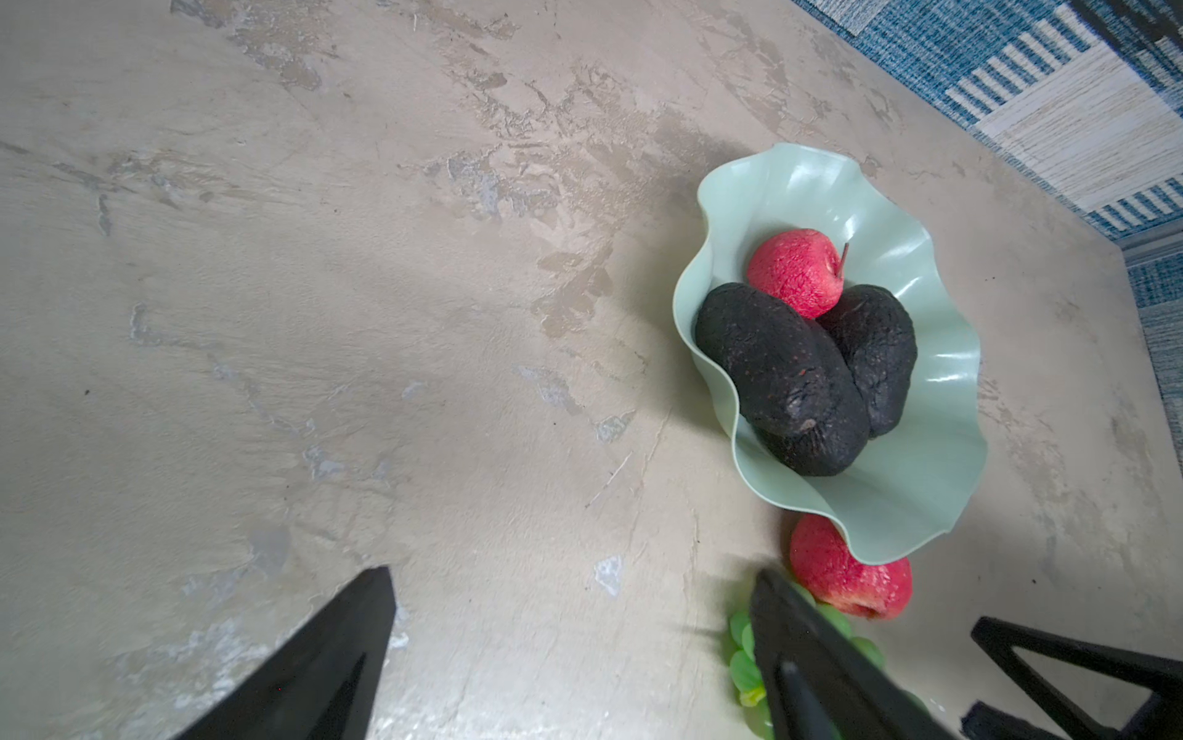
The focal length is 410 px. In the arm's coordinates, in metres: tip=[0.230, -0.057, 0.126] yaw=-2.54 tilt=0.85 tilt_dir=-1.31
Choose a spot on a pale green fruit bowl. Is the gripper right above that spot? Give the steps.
Pale green fruit bowl: pixel (897, 499)
Spot straight below the gripper: (478, 552)
Offset right in the picture ~ 0.229 m
Offset up in the picture ~ 0.020 m
Picture right, in the arm's axes = (cos(yaw), sin(yaw)) = (cos(-2.54), sin(-2.54)) = (-0.824, -0.566)
Picture up, in the arm's axes = (-sin(yaw), cos(yaw)) = (0.566, -0.824)
Move = offset right * picture right + offset up * picture up = 0.229 * (-0.824, -0.566) + 0.020 * (0.566, -0.824) = (-0.177, -0.146) m
New position = tip + move = (0.230, -0.057) + (-0.177, -0.146) = (0.053, -0.203) m
Distance to move = sqrt((-0.177)**2 + (-0.146)**2) = 0.229 m
Lined up (within 0.02 m)? 0.229 >= 0.02, so no
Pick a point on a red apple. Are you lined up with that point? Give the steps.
Red apple: pixel (869, 592)
Spot straight below the gripper: (478, 552)
Offset right in the picture ~ 0.191 m
Offset up in the picture ~ -0.022 m
Picture right, in the arm's axes = (cos(yaw), sin(yaw)) = (cos(-2.54), sin(-2.54)) = (-0.824, -0.566)
Picture up, in the arm's axes = (-sin(yaw), cos(yaw)) = (0.566, -0.824)
Move = offset right * picture right + offset up * picture up = 0.191 * (-0.824, -0.566) + (-0.022) * (0.566, -0.824) = (-0.170, -0.090) m
New position = tip + move = (0.230, -0.057) + (-0.170, -0.090) = (0.060, -0.147) m
Distance to move = sqrt((-0.170)**2 + (-0.090)**2) = 0.192 m
Lined up (within 0.02 m)? 0.192 >= 0.02, so no
